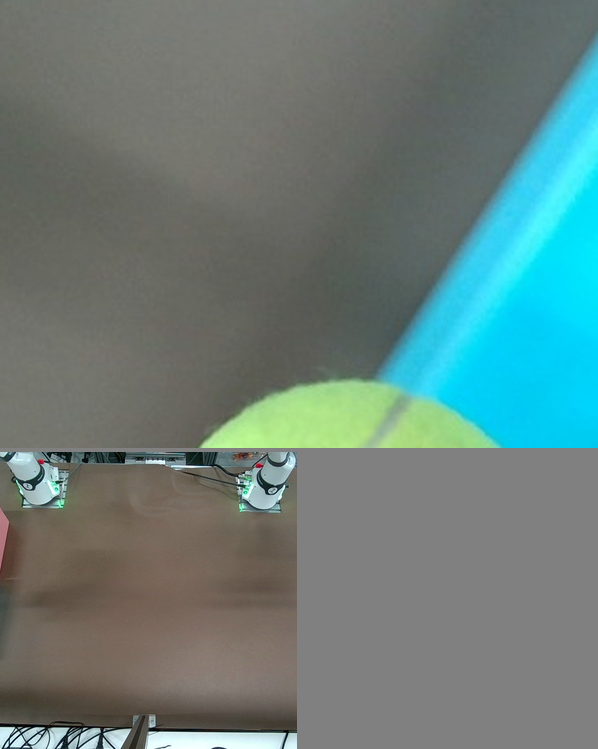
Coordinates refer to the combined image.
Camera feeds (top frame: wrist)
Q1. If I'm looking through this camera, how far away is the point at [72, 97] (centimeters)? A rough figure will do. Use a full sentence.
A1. The point at [72, 97] appears at a camera distance of 31 centimeters.

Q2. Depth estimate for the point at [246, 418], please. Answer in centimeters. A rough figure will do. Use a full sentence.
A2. The point at [246, 418] lies at roughly 14 centimeters from the camera.

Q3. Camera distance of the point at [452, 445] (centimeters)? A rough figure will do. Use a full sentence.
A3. The distance between the lens and the point at [452, 445] is 13 centimeters.

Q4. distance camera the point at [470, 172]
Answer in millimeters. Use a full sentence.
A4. From the viewpoint of this photo, the point at [470, 172] is 300 millimeters away.

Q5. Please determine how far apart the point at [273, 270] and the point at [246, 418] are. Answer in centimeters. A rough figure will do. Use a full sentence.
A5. The 3D distance between the point at [273, 270] and the point at [246, 418] comes to 17 centimeters.

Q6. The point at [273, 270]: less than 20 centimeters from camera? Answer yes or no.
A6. No

